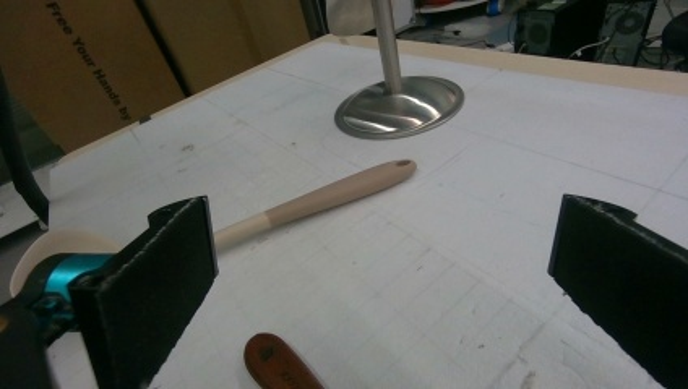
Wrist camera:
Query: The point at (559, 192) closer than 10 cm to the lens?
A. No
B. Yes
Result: A.
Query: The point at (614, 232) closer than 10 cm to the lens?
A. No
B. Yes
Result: B.
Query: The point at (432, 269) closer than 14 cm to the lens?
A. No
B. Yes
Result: A.
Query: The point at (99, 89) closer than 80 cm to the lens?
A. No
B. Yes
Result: A.
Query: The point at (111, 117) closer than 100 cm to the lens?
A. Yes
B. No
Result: B.
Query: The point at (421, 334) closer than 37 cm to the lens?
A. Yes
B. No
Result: A.
